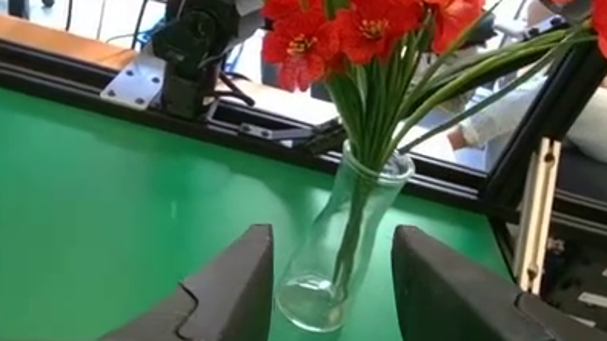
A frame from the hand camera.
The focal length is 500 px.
Give me the depth of pixel <229, 2>. Round it. Tell me briefly.
=> Pixel <229, 2> is at a depth of 44 cm.
Distance to pixel <573, 197> exceeds distance to pixel <523, 223> by how much? Round it. Answer in a sentence.
=> From the camera, pixel <573, 197> is more distant than pixel <523, 223> by 12 cm.
How far off is pixel <68, 34> from whoever took this picture? Round it. Tell me briefly.
=> Pixel <68, 34> appears at a camera distance of 62 cm.
Along the viewing direction, how far away is pixel <514, 208>? Round it. Answer in a sentence.
=> In this image, the depth of pixel <514, 208> is roughly 55 cm.
Pixel <25, 335> or pixel <211, 162>, which one's closer? Answer in a sentence.
=> In this photo, of pixel <211, 162> and pixel <25, 335>, the one closer to the camera is pixel <25, 335>.
Report the point-to-point distance between pixel <211, 162> and pixel <523, 223>. Round it. Answer in a sentence.
=> Taking depth into account, pixel <211, 162> and pixel <523, 223> are 32 cm apart.
